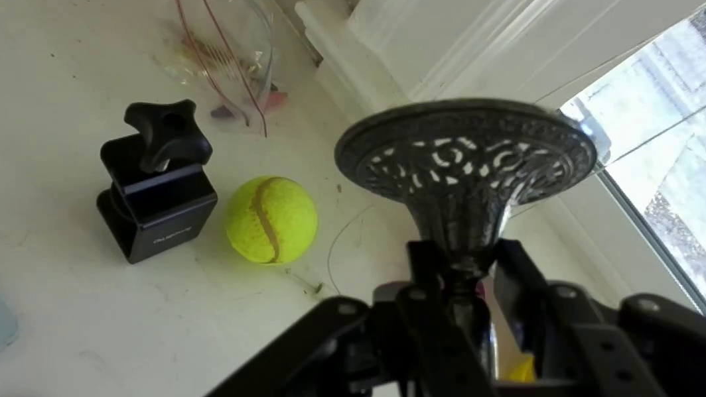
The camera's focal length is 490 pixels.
Q: How much distance separates the camera from the black clamp at pixel column 158, row 183? Give it in inches. Leave out the unit.
A: 11.2
Q: How much distance separates the camera from the yellow-green tennis ball at pixel column 271, row 220? Give it in inches. Leave out the unit.
A: 12.8
Q: How much distance separates the camera from the spot at column 691, row 258? Give it in inches. Leave out the unit.
A: 16.1
Q: How much distance separates the camera from the spot at column 196, row 54? Give it in inches. Leave out the unit.
A: 16.5
Q: How much distance separates the camera from the spot at column 556, row 162? Give it in inches. Leave out the unit.
A: 6.0
